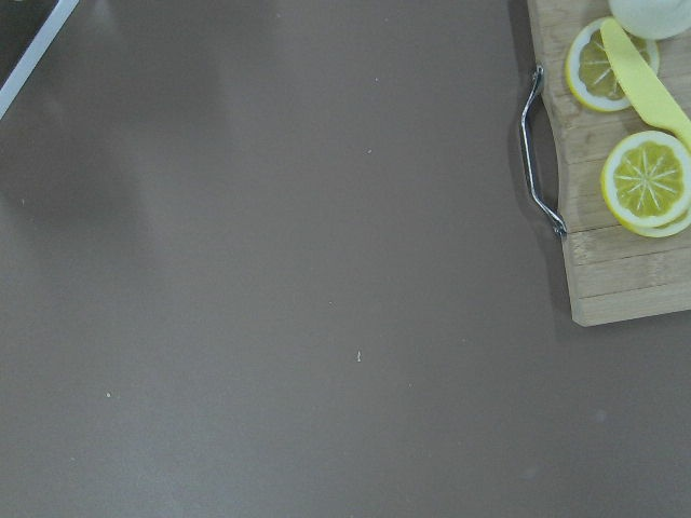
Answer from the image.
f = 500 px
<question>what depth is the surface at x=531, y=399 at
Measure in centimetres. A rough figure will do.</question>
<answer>36 cm</answer>
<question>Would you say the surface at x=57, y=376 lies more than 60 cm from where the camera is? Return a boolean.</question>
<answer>false</answer>
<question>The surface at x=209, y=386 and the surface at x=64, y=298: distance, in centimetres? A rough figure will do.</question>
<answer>12 cm</answer>
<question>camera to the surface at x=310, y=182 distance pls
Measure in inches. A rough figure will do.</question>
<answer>14 in</answer>
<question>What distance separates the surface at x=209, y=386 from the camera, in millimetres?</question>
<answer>370 mm</answer>
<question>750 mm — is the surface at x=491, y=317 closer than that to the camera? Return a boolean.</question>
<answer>true</answer>
